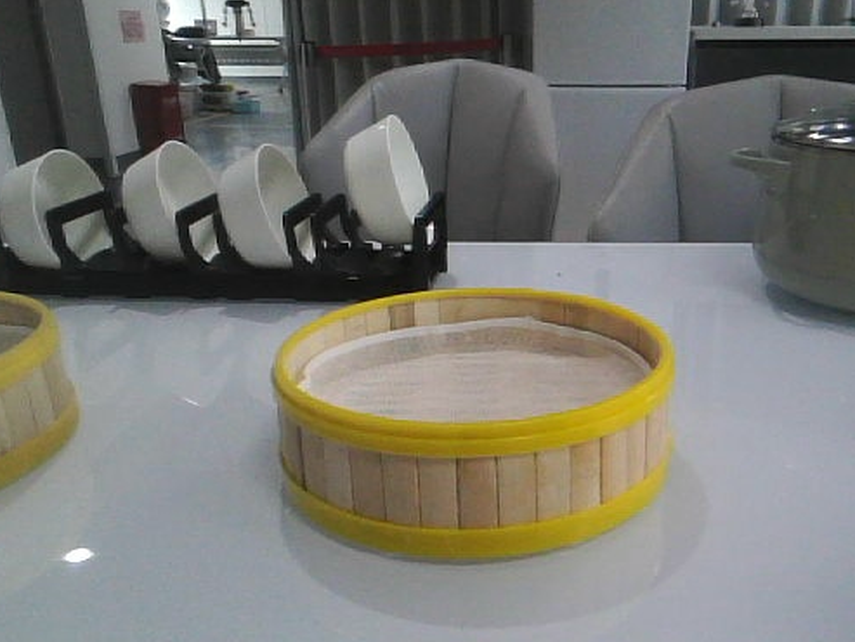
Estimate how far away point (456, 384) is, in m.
0.523
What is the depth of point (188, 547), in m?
0.419
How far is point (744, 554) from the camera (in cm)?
41.0
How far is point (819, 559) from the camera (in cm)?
40.6
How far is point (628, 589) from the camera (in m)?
0.387
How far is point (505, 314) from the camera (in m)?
0.576
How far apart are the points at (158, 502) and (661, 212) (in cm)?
76.1
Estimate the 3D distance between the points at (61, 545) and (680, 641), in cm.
30.1
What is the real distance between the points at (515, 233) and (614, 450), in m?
1.119
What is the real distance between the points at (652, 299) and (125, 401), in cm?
44.7
